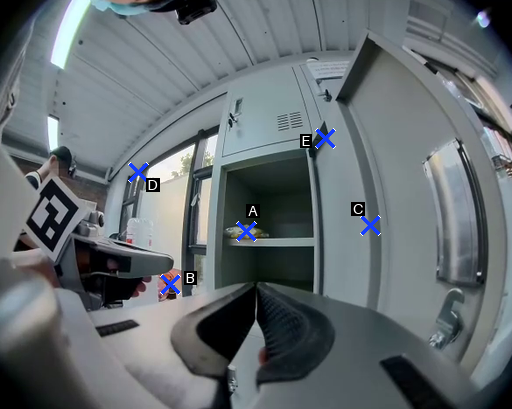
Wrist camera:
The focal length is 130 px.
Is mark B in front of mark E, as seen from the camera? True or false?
False
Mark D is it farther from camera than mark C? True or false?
True
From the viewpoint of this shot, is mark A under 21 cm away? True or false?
False
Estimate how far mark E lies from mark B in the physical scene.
186.9 cm or so.
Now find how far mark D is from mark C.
I'd say 364.6 cm.
